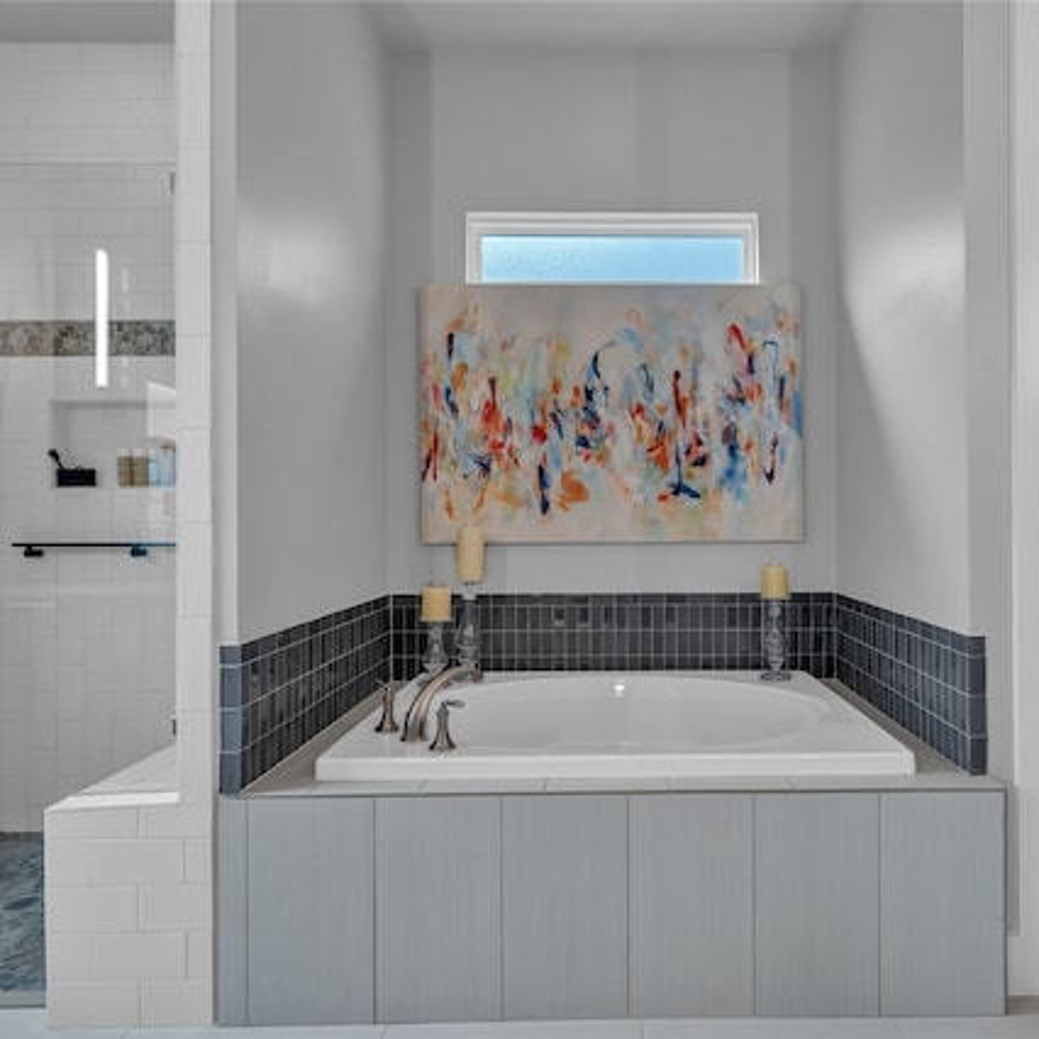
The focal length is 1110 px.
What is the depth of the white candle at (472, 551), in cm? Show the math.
Opposite edges: (470, 525), (470, 585)
True size: about 18.2 cm
Apparent size = 585 - 525 = 60 px
Depth = focal length * true size / apparent size = 1110 * 18.2 / 60 = 336.7 cm
